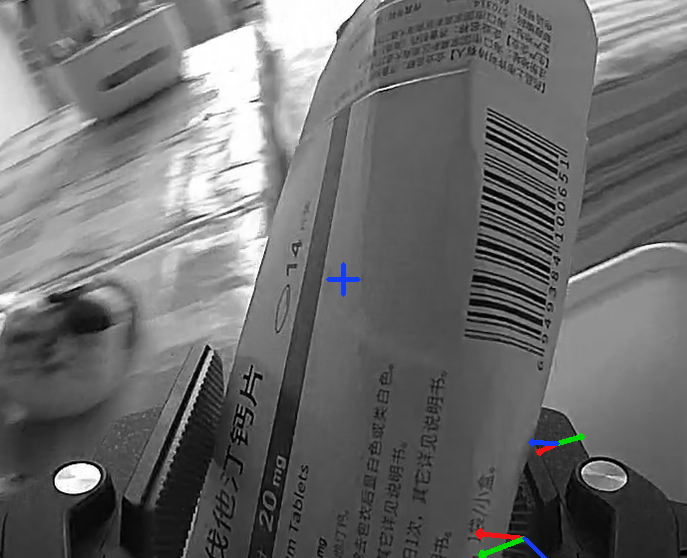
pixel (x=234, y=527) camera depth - 10 cm
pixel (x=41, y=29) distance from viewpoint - 172 cm
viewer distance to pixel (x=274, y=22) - 106 cm
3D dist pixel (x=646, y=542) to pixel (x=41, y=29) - 212 cm
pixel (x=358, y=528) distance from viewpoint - 9 cm
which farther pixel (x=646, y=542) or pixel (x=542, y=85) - pixel (x=542, y=85)
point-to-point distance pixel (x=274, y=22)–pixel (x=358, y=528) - 110 cm
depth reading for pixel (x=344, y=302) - 10 cm
